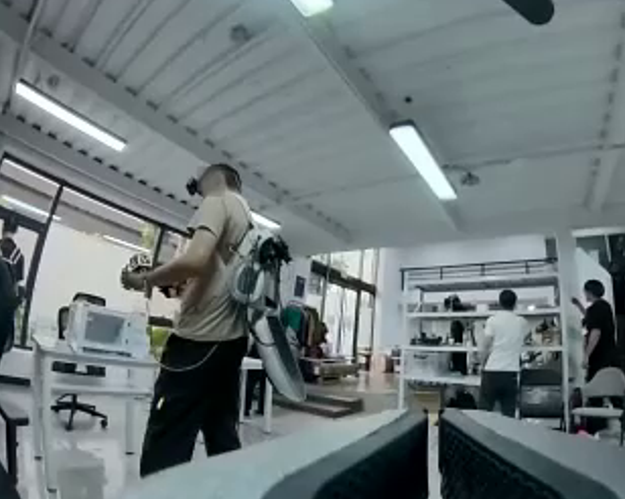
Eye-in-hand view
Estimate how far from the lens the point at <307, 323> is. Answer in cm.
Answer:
660.7 cm
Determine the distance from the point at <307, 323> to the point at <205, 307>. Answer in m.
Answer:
5.426 m
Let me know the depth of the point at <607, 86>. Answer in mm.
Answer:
1443 mm
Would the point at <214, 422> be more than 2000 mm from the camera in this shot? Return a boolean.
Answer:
False
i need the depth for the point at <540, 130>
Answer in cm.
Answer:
214.5 cm
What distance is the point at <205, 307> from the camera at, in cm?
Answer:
135.4 cm
